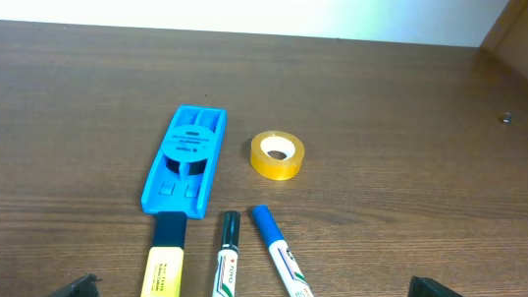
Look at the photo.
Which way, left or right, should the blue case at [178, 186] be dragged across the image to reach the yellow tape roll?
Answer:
right
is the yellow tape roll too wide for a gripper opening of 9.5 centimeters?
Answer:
no
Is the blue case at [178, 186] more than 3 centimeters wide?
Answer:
yes
